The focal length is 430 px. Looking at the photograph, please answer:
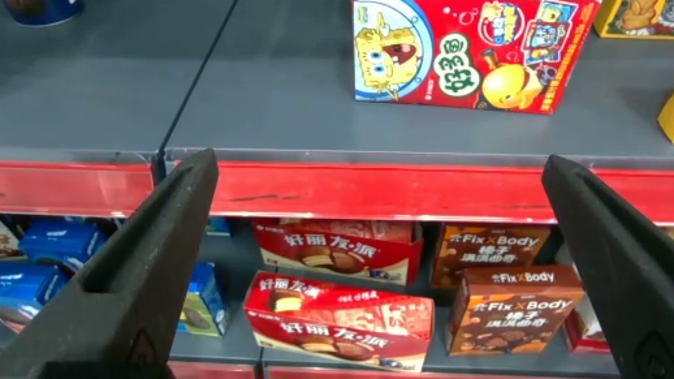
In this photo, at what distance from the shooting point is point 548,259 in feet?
2.240

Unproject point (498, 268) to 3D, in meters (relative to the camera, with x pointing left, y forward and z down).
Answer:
(-0.245, 0.641, 0.120)

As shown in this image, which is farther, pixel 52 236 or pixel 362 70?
pixel 52 236

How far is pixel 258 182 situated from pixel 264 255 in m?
0.467

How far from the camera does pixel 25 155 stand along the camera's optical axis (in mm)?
317

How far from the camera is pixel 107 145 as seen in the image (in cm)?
31.3

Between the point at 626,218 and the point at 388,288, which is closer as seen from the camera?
the point at 626,218

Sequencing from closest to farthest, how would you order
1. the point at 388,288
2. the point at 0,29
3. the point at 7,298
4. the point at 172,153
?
1. the point at 172,153
2. the point at 0,29
3. the point at 7,298
4. the point at 388,288

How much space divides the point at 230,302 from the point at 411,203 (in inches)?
21.53

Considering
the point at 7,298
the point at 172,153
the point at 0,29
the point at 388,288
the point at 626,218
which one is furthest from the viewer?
the point at 388,288

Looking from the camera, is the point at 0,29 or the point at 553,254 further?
the point at 553,254

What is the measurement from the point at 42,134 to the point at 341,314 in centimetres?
44.8

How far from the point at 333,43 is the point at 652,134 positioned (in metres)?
0.275

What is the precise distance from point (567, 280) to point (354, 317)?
31.9 centimetres

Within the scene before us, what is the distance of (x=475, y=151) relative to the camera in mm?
305

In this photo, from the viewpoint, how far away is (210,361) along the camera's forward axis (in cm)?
71.9

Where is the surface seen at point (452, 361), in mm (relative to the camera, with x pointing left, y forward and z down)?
(-192, 711, 287)

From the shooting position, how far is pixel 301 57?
37.9 cm

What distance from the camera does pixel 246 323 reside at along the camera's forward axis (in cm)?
74.7

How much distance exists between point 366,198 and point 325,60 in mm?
136

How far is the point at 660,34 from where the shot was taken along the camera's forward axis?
409 mm

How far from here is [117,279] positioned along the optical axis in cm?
8.0

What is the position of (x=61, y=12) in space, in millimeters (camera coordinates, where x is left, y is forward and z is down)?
(281, 433, -181)
